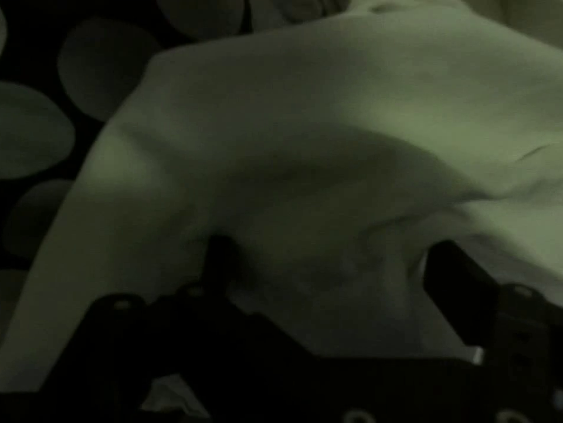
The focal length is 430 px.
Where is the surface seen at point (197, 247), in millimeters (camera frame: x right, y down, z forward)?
(-30, 13, 154)

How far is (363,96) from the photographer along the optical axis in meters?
0.14

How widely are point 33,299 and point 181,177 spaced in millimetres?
62

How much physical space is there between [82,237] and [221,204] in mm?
47

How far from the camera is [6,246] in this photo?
0.464 feet

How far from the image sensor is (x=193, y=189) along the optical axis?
144 millimetres

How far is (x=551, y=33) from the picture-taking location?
0.645 ft

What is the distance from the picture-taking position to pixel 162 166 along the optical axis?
0.453 ft

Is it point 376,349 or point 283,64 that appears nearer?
point 283,64

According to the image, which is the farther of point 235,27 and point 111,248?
point 235,27

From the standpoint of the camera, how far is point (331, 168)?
14.8 cm

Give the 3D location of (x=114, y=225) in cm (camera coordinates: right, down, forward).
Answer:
(-5.6, 0.5, 13.9)

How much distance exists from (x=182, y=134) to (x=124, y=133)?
0.02 metres

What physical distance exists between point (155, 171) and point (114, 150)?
0.01m

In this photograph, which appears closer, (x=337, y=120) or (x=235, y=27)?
(x=337, y=120)

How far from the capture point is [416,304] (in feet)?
0.53

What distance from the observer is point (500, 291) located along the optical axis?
0.13 m
